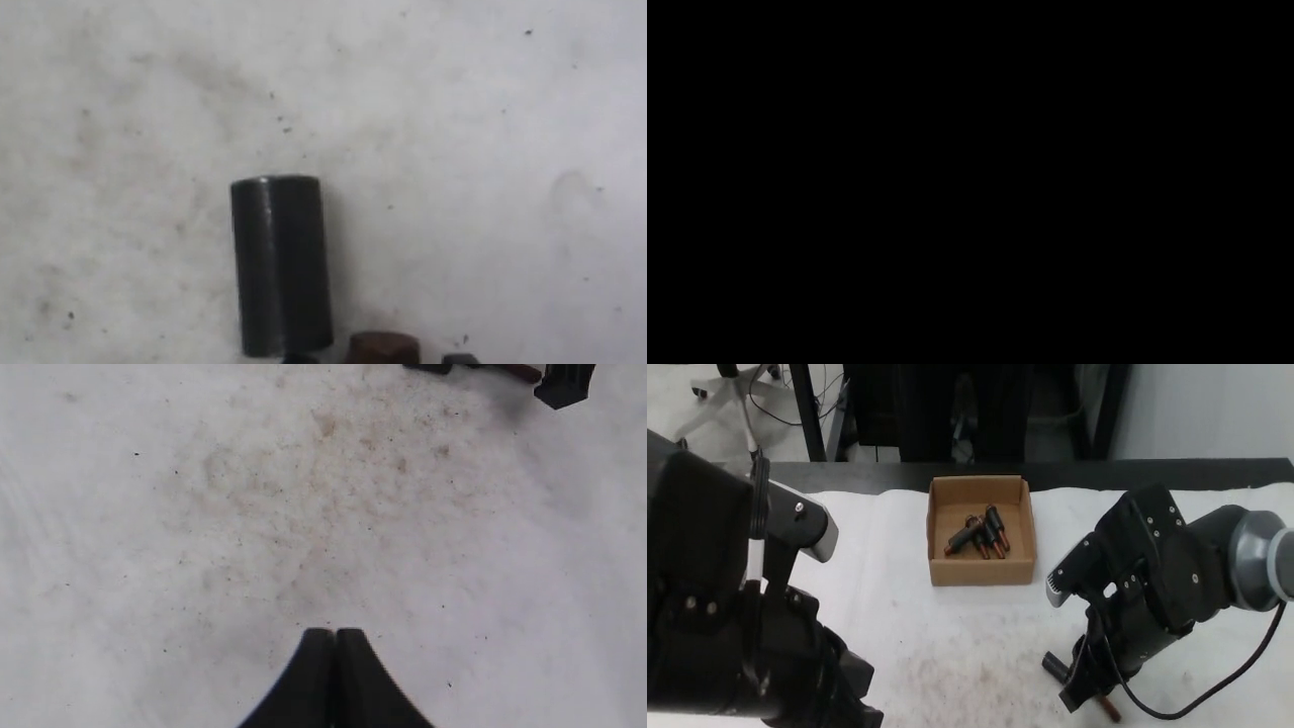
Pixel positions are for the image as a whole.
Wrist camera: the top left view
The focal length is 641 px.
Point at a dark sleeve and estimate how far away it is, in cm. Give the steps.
Location: (279, 267)
Edges: (237, 269), (326, 262)
Span in the image = √((326 − 237)² + (269 − 262)²) = 89 px
Physical span ≈ 1.7 cm
Depth = focal length × physical span ÷ span in the image = 641 × 1.7 ÷ 89 = 12.2 cm
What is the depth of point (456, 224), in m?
0.138
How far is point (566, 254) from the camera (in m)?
0.140
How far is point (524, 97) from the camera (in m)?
0.140
